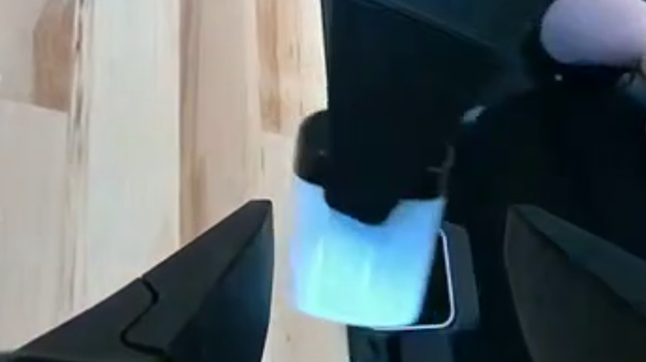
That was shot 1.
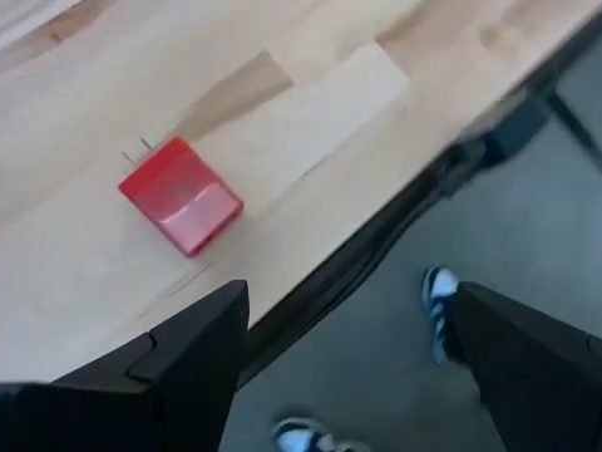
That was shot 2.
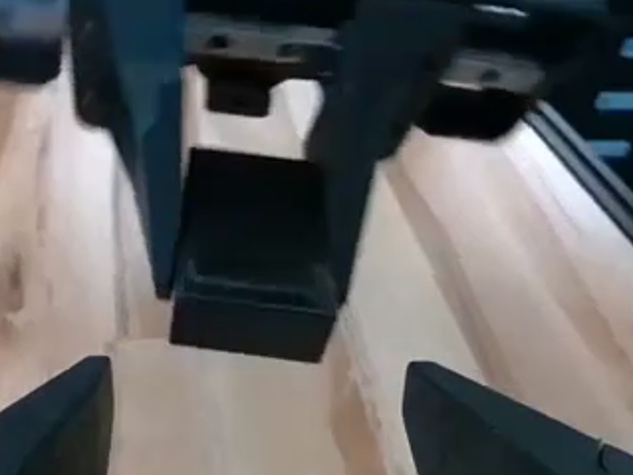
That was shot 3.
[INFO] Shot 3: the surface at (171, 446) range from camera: 19.2 cm.
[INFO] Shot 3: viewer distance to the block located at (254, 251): 14.2 cm.
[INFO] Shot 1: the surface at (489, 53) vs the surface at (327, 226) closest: The surface at (489, 53).
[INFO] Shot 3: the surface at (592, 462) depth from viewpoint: 7.5 cm.
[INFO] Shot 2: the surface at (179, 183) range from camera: 22.9 cm.
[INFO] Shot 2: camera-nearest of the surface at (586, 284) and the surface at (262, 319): The surface at (262, 319).
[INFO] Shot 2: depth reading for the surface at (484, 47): 30.6 cm.
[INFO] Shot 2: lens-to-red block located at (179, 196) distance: 22.8 cm.
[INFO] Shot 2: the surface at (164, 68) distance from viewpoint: 26.1 cm.
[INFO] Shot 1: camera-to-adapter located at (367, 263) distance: 11.4 cm.
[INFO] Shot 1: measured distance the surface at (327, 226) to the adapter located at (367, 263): 1.0 cm.
